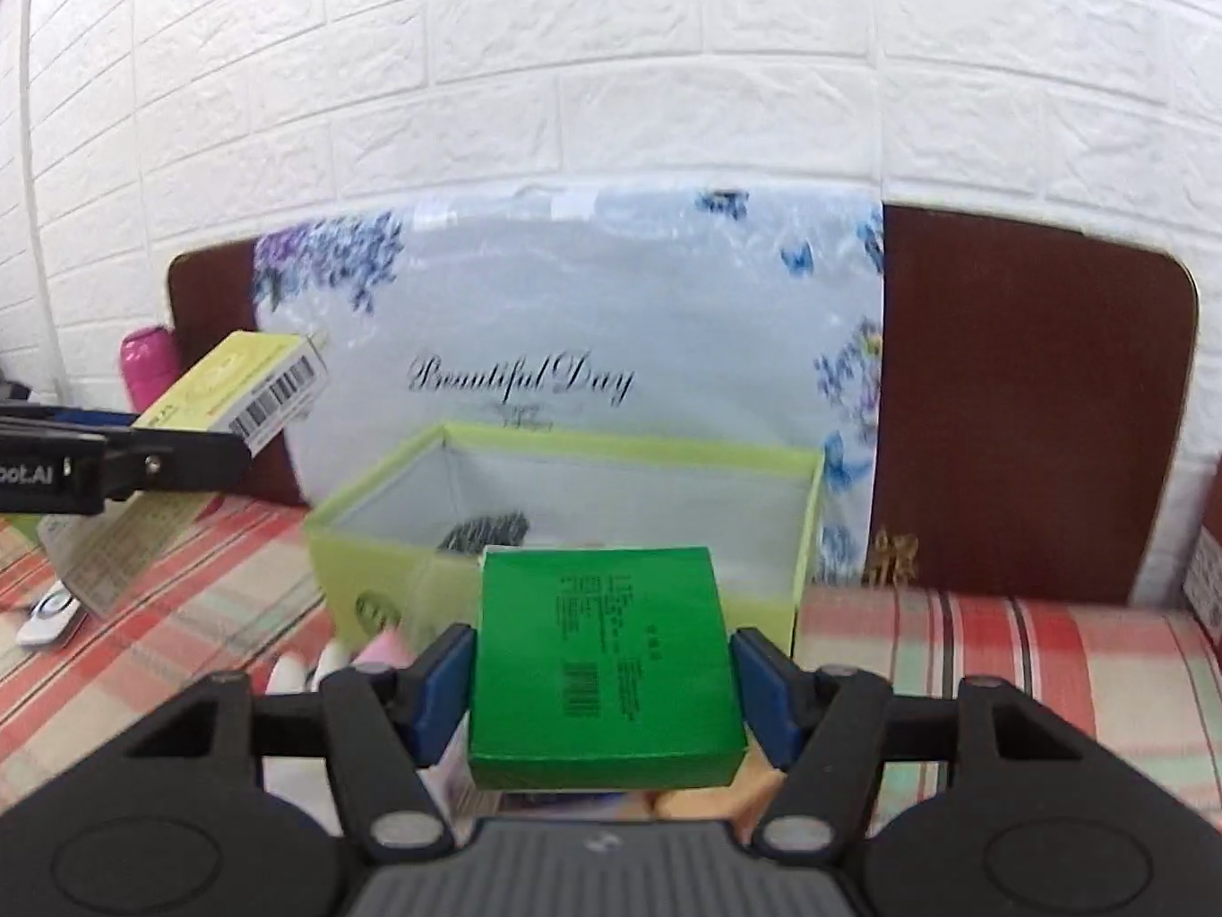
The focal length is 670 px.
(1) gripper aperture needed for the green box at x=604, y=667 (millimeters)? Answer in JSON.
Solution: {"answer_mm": 51}
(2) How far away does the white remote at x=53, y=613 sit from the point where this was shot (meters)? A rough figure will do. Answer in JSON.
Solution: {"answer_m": 0.40}
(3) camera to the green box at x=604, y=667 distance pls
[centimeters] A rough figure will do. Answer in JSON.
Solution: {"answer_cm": 13}
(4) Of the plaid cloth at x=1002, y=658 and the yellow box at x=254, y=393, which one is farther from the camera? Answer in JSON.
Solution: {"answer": "plaid cloth"}
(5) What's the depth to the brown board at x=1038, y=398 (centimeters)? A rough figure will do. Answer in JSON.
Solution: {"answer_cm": 33}
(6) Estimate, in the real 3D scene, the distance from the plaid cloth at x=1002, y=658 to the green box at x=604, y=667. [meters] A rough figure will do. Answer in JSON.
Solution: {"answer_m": 0.31}
